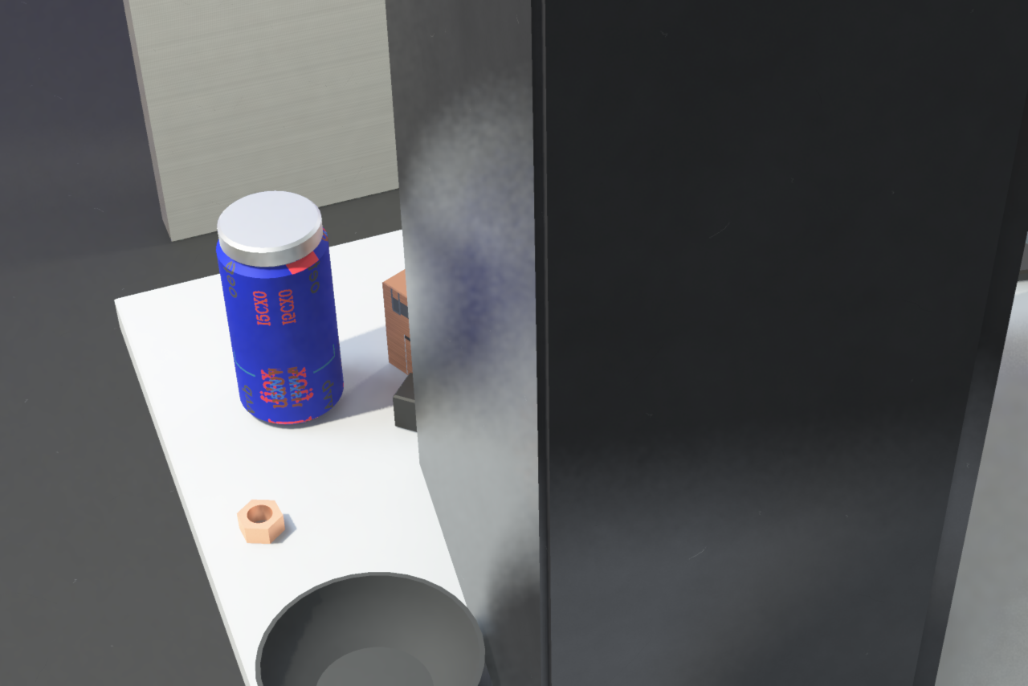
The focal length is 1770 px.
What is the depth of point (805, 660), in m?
0.90
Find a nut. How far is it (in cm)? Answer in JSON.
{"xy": [260, 513], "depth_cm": 112.4}
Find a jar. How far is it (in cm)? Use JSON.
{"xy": [280, 307], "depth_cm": 112.5}
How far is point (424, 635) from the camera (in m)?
1.03
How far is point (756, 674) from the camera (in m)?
0.89
